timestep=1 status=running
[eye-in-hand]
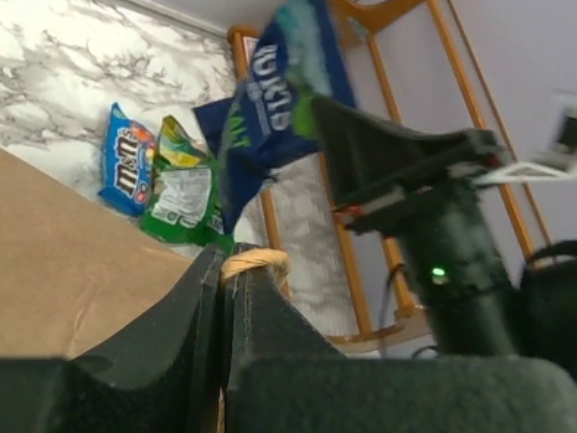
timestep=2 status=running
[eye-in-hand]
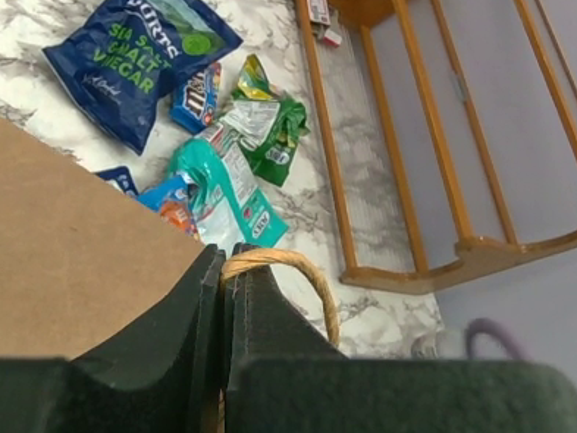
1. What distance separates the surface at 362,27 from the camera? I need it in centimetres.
97.4
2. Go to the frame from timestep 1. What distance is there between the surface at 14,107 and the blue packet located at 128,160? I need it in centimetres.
12.3
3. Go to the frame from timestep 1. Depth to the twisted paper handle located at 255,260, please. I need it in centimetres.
12.8
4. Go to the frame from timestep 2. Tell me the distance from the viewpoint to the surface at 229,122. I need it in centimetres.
63.5
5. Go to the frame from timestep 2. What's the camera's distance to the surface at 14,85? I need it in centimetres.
49.1
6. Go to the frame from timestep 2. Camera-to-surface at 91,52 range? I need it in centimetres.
53.9
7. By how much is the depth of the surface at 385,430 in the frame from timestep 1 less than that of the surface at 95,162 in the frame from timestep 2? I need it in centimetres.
49.4
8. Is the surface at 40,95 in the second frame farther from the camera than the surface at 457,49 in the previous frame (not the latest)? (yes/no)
no
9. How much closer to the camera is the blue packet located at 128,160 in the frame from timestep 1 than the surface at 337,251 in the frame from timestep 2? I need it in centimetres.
14.9
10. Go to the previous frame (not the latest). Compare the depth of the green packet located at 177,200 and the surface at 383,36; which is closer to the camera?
green packet located at 177,200
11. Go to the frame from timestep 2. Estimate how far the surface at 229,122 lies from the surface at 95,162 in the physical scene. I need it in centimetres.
16.7
